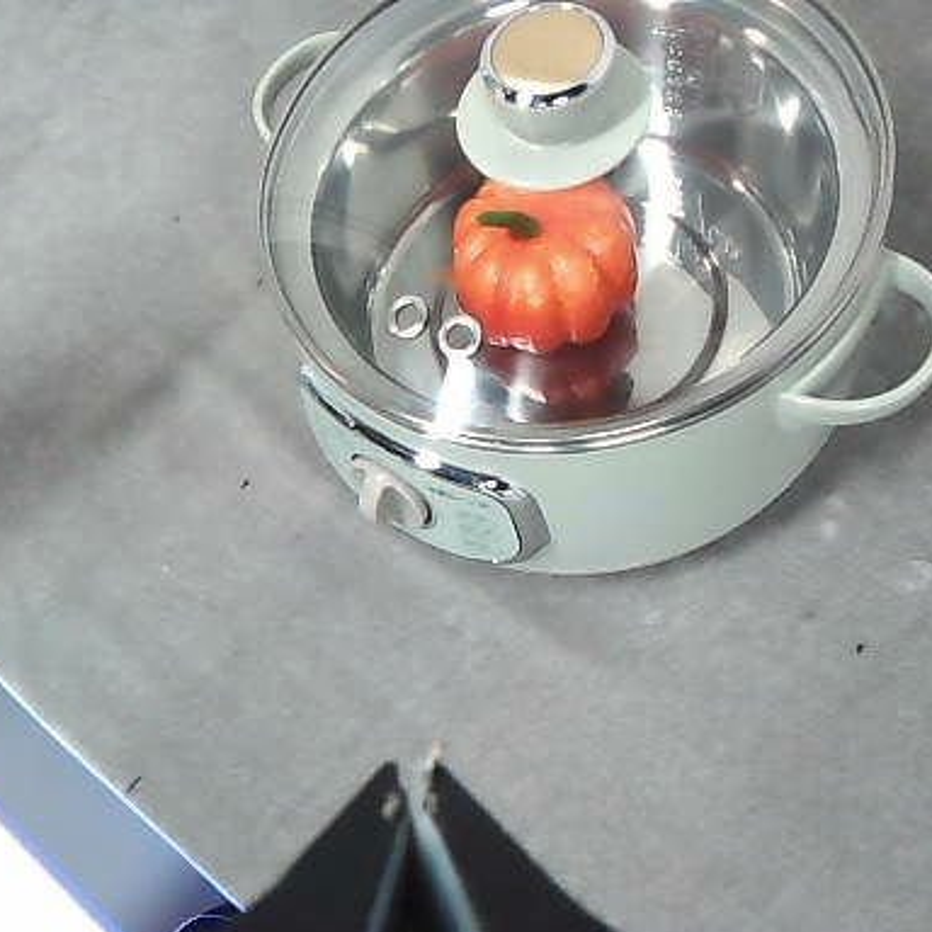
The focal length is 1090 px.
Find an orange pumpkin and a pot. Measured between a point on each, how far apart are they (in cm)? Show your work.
Orange pumpkin: pixel (544, 263), depth ≈ 44.5 cm
Pot: pixel (590, 462), depth ≈ 38.7 cm
Offset across the image ≈ 8.8 cm
Depth offset = 44.5 - 38.7 = 5.8 cm
Total distance = √(offset across the image² + depth offset²) = √(8.8² + 5.8²) = 10.5 cm
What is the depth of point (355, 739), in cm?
49.9
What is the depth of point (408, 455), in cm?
41.3
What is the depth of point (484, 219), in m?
0.45
